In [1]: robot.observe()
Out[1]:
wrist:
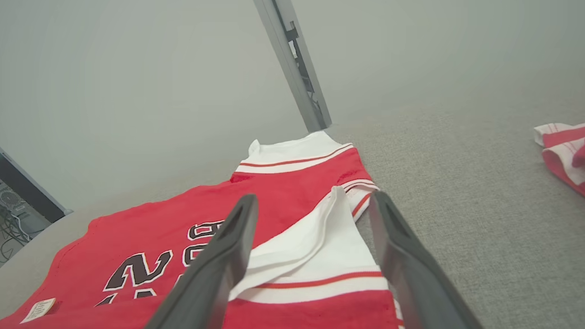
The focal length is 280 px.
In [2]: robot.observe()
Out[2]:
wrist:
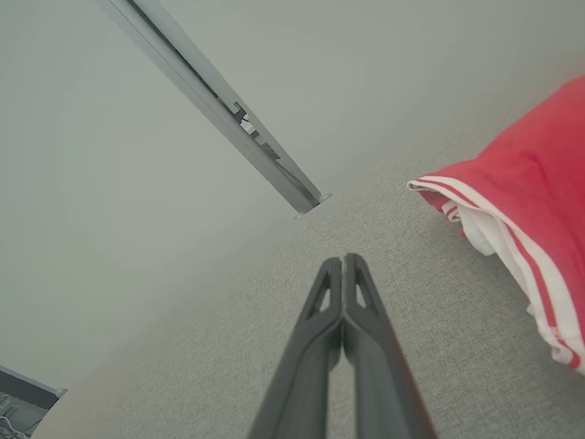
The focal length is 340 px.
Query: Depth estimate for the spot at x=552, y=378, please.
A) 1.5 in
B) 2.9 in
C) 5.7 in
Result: C)
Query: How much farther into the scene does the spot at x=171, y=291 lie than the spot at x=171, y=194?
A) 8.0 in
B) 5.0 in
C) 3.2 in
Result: B)
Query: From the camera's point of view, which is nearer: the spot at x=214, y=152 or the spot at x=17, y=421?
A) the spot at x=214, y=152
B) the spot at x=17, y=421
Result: A)
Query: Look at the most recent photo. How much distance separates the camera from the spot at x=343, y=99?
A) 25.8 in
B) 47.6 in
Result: A)
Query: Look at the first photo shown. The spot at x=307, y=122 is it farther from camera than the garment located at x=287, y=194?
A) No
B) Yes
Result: B)
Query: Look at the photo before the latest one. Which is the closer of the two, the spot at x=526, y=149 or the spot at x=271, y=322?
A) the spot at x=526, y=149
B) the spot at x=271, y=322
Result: B)
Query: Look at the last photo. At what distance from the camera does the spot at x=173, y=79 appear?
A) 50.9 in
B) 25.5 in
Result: B)
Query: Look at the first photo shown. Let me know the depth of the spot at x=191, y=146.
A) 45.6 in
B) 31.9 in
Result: B)
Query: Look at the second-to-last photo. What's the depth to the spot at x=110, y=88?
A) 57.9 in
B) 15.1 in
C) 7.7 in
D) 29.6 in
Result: D)
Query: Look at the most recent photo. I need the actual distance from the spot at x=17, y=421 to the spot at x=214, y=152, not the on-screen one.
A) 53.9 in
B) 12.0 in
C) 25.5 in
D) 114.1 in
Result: A)
